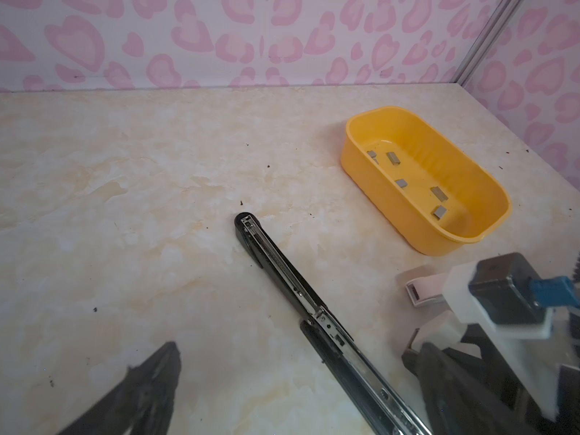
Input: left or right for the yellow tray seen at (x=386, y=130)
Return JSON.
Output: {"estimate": "right"}
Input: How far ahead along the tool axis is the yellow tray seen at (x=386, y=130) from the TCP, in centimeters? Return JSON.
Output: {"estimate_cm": 41.0}
